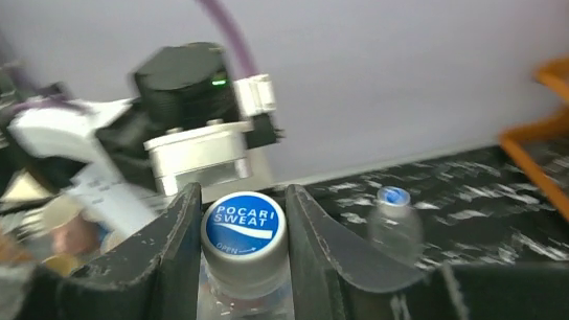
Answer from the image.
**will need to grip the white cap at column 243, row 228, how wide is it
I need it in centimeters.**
2.6 cm

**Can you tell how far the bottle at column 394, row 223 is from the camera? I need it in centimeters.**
50.5 cm

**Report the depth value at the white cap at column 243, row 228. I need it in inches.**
5.0 in

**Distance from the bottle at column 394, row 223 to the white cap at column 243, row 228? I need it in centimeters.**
42.6 cm

